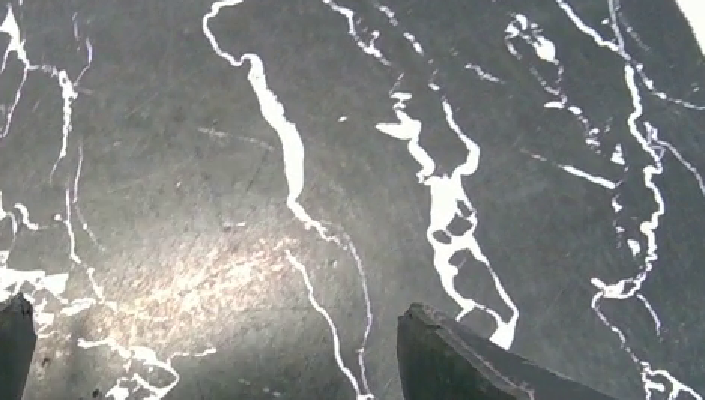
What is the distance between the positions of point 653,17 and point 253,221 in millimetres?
156

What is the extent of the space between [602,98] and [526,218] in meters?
0.050

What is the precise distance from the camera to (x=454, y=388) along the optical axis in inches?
4.48

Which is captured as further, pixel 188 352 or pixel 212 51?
pixel 212 51

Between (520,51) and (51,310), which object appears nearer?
(51,310)

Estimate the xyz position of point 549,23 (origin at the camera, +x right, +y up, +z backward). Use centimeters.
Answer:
(6.4, 5.9, -23.5)

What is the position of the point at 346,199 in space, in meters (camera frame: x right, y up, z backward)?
(-0.003, 0.000, -0.203)

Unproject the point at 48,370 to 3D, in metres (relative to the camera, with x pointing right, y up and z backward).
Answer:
(-0.085, -0.048, -0.170)

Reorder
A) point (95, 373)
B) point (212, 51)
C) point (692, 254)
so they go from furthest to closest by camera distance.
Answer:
1. point (692, 254)
2. point (212, 51)
3. point (95, 373)

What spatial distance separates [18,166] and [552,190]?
0.166 metres

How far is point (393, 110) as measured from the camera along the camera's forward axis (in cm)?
21.4

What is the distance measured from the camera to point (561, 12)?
23.7cm

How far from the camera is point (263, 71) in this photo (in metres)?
0.207

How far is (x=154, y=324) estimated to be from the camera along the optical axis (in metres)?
0.180

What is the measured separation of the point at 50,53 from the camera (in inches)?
7.55

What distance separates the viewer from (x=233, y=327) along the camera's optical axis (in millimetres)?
186

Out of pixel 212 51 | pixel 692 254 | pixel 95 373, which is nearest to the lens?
pixel 95 373

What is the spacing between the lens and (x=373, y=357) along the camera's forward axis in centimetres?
19.3

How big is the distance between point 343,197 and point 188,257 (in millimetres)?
51

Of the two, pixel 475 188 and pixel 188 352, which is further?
pixel 475 188

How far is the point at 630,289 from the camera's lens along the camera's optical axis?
0.218 metres

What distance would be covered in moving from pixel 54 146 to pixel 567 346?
0.547ft

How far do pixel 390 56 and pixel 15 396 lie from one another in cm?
15.1
